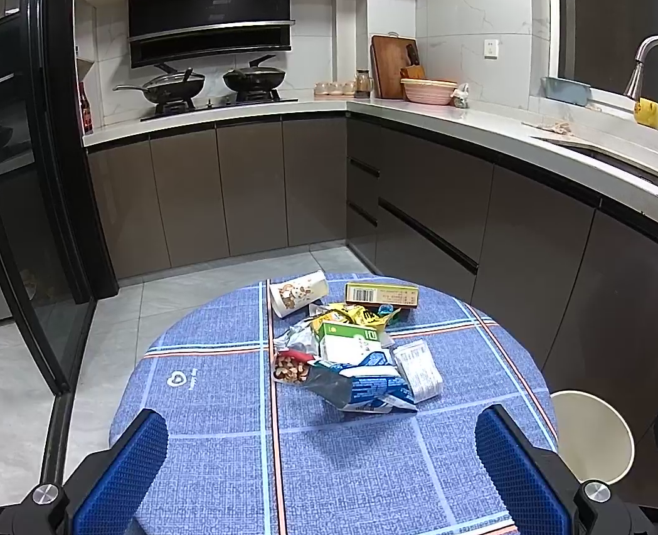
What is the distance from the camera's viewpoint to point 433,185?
125.1 cm

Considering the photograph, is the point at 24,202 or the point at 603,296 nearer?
the point at 603,296

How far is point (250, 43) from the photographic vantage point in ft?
6.14

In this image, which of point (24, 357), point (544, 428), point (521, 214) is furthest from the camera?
point (24, 357)

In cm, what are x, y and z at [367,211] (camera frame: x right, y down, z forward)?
(18.1, -26.2, 178.6)

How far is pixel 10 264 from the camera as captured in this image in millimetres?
873

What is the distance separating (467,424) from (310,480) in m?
0.19

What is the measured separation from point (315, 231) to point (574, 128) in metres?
1.37

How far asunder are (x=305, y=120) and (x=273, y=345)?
57.75 inches

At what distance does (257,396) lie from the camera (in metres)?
0.44

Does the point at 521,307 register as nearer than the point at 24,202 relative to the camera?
Yes

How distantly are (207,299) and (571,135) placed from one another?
1680 mm

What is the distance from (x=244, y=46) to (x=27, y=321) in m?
1.74

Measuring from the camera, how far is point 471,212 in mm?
1084

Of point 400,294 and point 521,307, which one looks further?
point 521,307

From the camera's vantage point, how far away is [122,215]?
1.64 m

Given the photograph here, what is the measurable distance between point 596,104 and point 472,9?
0.78 meters

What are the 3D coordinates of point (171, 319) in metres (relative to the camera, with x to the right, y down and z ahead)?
(-0.678, 0.214, 1.551)

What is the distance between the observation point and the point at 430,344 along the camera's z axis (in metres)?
0.53

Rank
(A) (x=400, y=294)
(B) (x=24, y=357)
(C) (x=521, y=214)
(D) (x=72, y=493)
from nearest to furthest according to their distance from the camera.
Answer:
(D) (x=72, y=493) < (A) (x=400, y=294) < (C) (x=521, y=214) < (B) (x=24, y=357)

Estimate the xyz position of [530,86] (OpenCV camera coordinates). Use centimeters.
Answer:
(84.3, -78.6, 133.7)

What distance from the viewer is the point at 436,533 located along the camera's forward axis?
27.7cm

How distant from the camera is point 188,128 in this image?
158.2 cm
